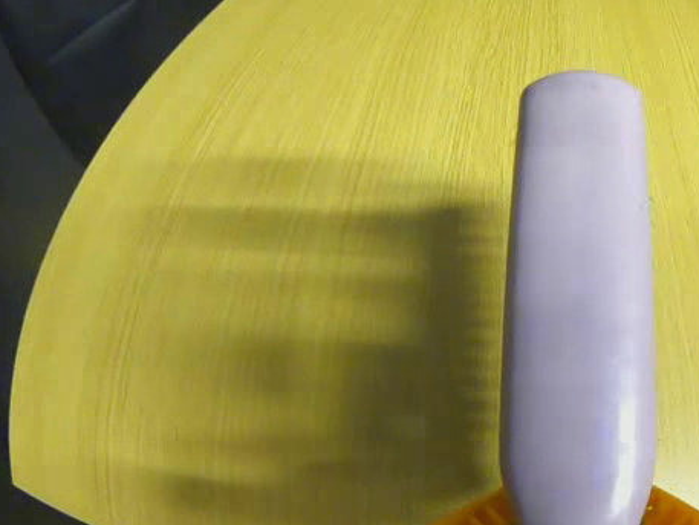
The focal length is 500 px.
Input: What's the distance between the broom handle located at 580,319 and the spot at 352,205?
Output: 0.171 meters
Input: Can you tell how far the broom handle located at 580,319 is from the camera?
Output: 0.097 meters
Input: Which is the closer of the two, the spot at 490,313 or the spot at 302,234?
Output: the spot at 490,313
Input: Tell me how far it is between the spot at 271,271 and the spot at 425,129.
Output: 0.125 meters
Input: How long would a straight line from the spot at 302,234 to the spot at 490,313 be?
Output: 0.104 meters
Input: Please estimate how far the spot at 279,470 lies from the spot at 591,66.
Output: 0.338 meters
